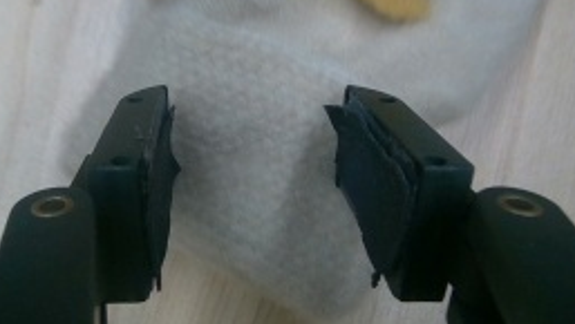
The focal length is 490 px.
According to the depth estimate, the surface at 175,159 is 11 cm from the camera.
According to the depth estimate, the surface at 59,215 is 7 cm from the camera.
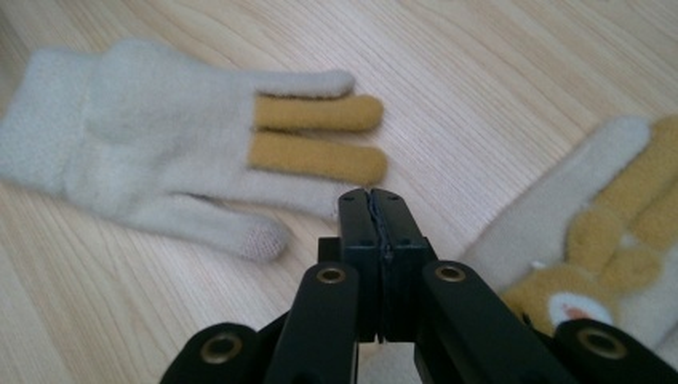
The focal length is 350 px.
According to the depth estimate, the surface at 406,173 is 17 cm from the camera.
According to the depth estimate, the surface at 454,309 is 6 cm from the camera.
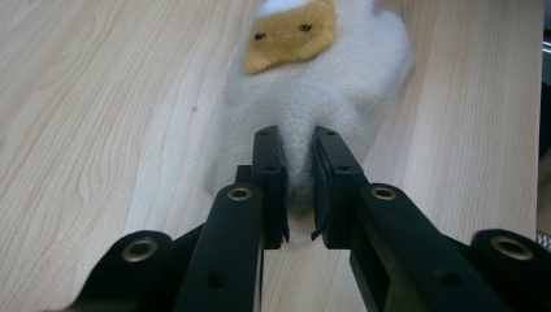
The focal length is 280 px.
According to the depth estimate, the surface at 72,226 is 18 cm from the camera.
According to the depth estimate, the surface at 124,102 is 21 cm from the camera.
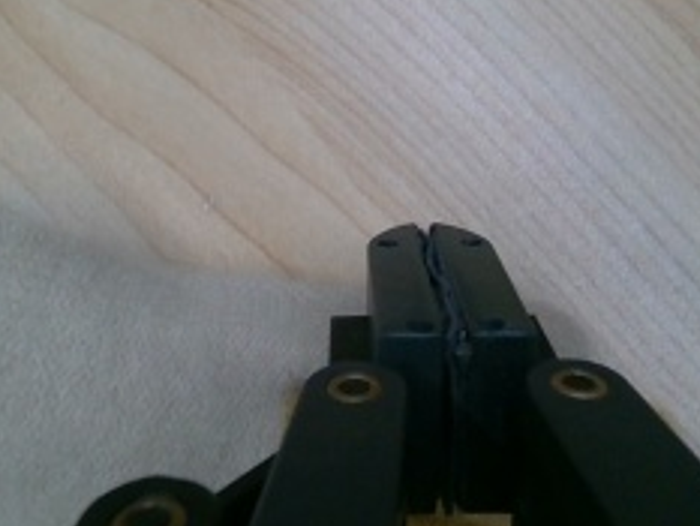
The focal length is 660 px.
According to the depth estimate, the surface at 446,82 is 13 cm from the camera.
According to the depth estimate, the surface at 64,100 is 14 cm from the camera.
